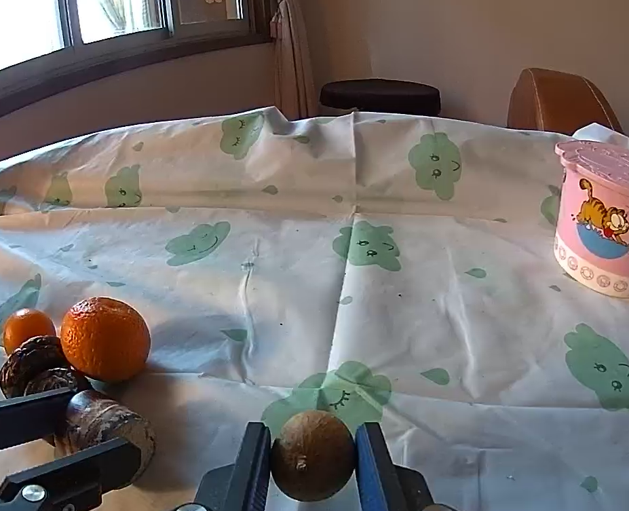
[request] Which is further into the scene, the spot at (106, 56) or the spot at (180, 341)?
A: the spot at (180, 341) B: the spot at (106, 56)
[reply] B
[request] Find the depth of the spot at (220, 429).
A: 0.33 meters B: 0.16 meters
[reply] B
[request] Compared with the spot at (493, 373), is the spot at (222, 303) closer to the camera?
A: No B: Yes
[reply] A
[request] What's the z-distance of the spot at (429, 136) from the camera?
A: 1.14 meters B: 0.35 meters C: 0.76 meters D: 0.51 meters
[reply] B
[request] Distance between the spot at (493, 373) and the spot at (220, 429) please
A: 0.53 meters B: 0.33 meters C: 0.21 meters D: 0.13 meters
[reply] D
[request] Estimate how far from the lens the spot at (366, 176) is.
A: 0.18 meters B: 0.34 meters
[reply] B
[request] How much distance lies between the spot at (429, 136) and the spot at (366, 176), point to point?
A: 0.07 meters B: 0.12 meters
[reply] A
